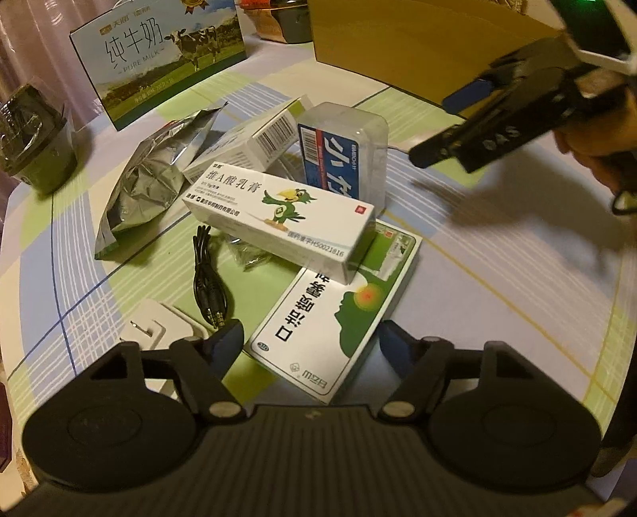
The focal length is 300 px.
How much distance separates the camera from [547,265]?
17.6 cm

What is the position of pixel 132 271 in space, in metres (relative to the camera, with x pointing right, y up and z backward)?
(-0.157, -0.016, -0.219)

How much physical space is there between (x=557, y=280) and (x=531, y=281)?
0.026 m

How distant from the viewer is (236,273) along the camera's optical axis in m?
0.200

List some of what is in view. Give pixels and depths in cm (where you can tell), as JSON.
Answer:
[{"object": "green-and-white medicine box", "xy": [339, 313]}, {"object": "white plug", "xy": [155, 330]}, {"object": "parrot", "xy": [278, 216]}, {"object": "black cable", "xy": [209, 282]}, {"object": "checked tablecloth", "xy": [497, 286], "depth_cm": 17.5}]

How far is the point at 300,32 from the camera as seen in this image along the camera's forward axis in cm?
39.2

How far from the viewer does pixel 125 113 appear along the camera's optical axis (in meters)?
0.342

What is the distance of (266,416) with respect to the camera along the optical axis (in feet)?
0.191

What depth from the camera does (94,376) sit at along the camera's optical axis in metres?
0.063

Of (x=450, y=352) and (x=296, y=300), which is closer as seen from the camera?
(x=450, y=352)

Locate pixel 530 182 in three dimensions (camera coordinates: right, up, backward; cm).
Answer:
(20.3, 6.7, -22.0)

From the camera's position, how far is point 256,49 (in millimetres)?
432

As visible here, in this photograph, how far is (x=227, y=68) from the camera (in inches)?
15.99

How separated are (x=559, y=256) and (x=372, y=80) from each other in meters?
0.296

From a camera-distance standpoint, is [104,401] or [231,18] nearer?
[104,401]

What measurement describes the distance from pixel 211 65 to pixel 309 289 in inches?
16.76

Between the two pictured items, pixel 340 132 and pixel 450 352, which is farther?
pixel 340 132

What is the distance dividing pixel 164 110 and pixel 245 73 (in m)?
0.133
